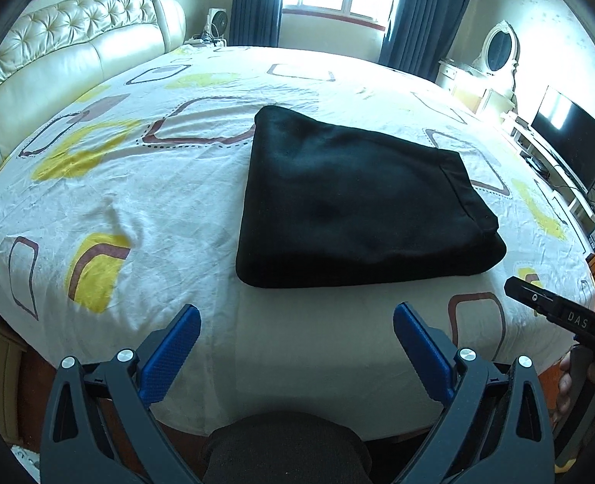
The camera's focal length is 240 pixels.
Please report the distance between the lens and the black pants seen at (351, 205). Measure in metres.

0.200m

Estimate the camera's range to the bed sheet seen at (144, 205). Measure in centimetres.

22.0cm

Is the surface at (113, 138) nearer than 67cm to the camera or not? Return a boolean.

True

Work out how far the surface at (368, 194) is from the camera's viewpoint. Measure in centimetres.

21.4cm

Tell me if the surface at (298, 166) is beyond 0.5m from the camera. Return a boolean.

False

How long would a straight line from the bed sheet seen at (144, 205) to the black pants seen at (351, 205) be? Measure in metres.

0.217m

